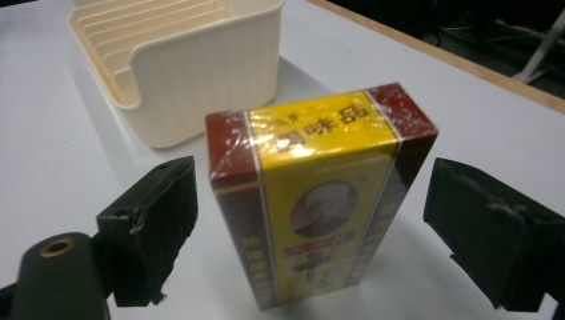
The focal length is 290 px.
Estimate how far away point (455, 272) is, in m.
0.169
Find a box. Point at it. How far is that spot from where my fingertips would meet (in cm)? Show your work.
Where the fingertips would meet: at (304, 182), depth ≈ 11.2 cm
Box: at (316, 159), depth ≈ 7.2 cm
Ahead = object depth - fingertip depth = 7.2 - 11.2 = -4.0 cm
Right of the fingertips ≈ 0.0 cm
Down from the fingertips ≈ -0.9 cm
Distance = √(ahead² + right² + down²) = √((-4.0)² + 0.0² + (-0.9)²) = 4.1 cm
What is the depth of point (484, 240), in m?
0.073
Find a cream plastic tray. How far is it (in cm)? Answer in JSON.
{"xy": [181, 54], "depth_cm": 18.5}
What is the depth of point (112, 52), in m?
0.238
